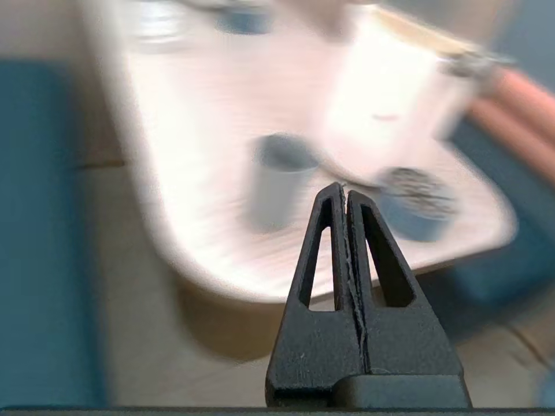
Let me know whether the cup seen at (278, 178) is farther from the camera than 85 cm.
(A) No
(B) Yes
(A)

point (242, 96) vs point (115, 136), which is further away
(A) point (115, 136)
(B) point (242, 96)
(A)

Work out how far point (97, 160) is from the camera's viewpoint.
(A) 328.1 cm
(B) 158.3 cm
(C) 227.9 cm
(B)

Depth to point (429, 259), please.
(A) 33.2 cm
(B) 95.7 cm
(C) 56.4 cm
(C)

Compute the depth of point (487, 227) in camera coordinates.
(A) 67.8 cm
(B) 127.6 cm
(A)

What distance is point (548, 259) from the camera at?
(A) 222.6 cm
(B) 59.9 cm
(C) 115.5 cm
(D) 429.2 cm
(C)

